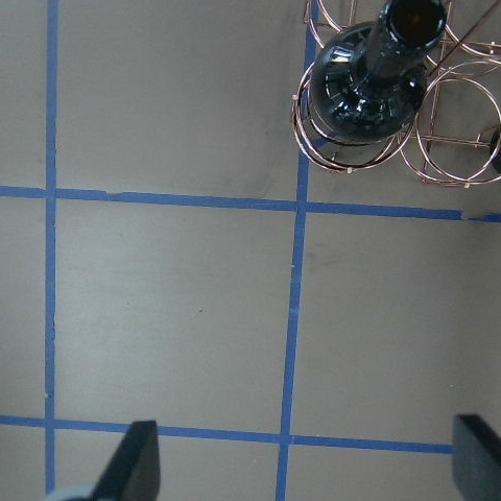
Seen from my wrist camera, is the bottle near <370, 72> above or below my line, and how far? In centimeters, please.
up by 14.0
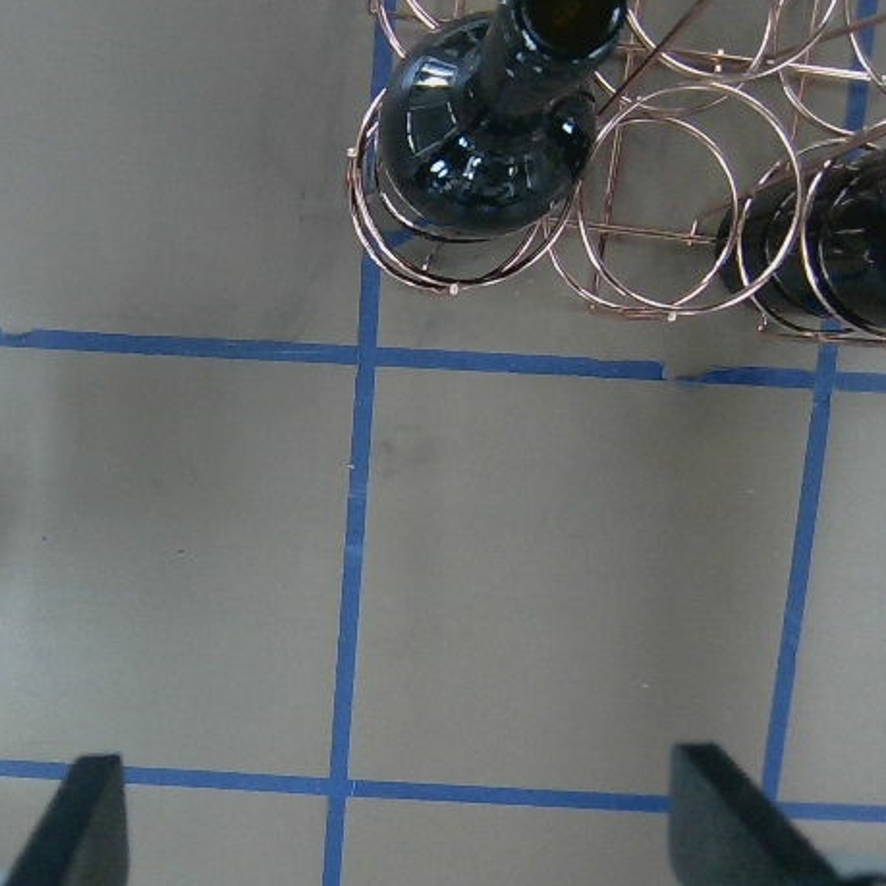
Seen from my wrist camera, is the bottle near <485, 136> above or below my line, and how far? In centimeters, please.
up by 13.6
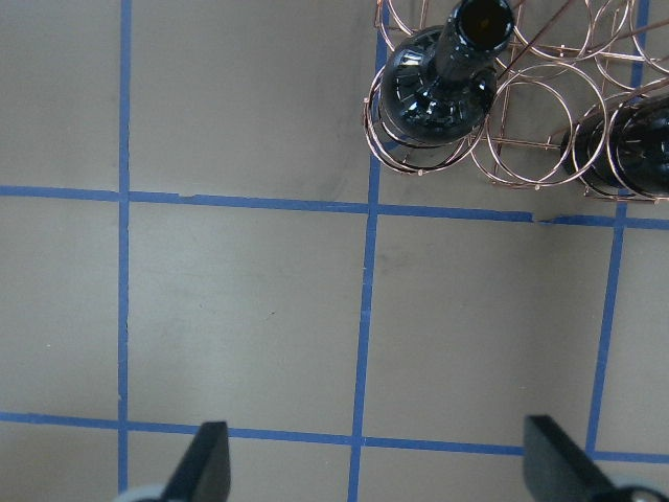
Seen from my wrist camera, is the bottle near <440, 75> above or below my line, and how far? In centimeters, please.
up by 13.8
